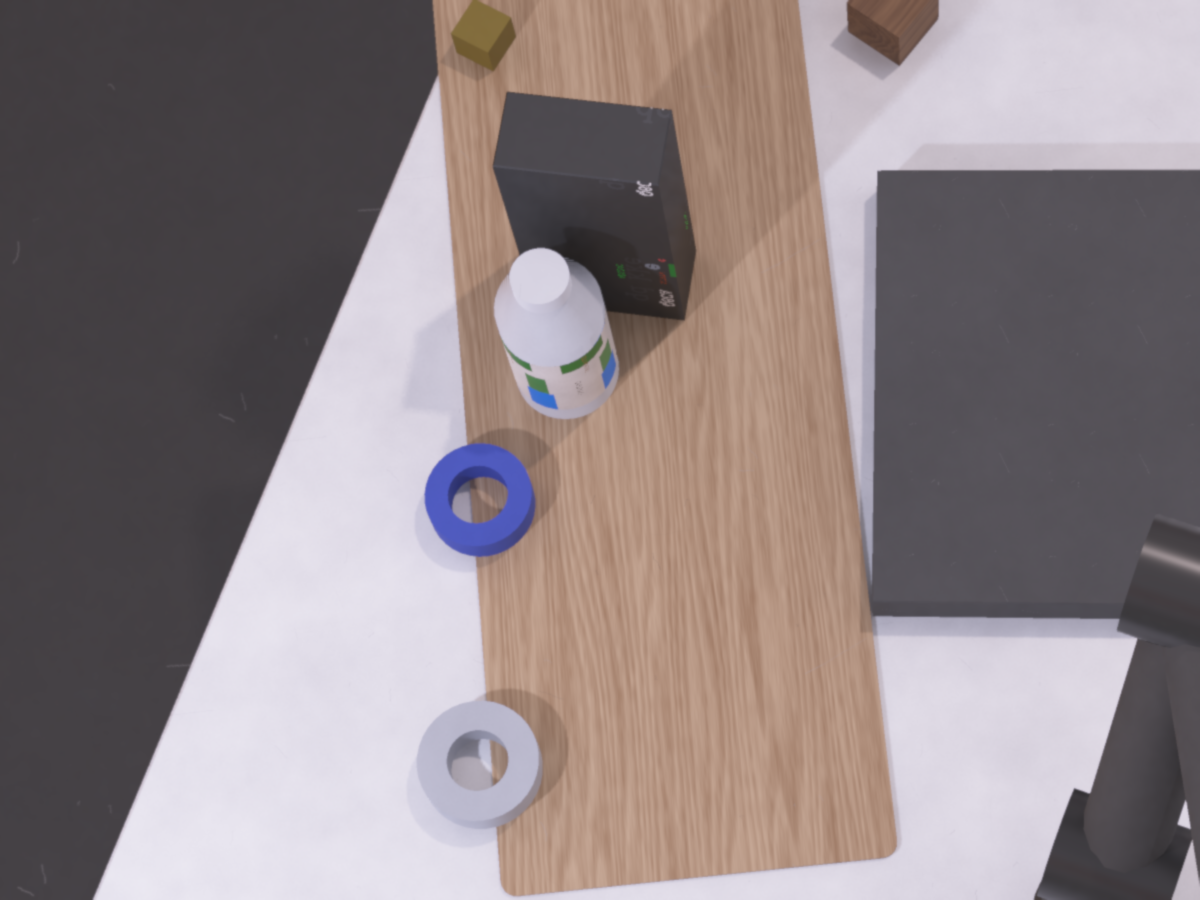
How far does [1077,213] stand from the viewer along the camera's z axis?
175.9 cm

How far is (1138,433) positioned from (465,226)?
1.260ft

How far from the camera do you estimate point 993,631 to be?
1717 millimetres

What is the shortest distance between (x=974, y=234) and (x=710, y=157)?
0.16 m

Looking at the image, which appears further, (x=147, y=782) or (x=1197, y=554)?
(x=147, y=782)

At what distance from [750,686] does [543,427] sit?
0.597 feet

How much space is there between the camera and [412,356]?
1.80 meters

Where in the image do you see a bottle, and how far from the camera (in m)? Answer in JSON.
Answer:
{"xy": [556, 335], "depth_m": 1.677}

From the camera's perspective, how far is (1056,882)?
1.50 m

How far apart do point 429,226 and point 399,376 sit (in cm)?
8.9

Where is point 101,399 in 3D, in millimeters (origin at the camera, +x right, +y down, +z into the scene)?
(-390, -40, 2595)

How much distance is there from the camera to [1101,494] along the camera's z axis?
1.71 m

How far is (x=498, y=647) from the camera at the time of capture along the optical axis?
5.697 feet

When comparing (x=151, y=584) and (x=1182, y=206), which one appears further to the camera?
(x=151, y=584)

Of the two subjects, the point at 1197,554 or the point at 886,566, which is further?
the point at 886,566

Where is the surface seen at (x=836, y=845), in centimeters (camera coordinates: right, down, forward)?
(12.0, 20.1, 168.5)

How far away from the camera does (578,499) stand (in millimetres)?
1759

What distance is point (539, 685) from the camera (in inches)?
68.02
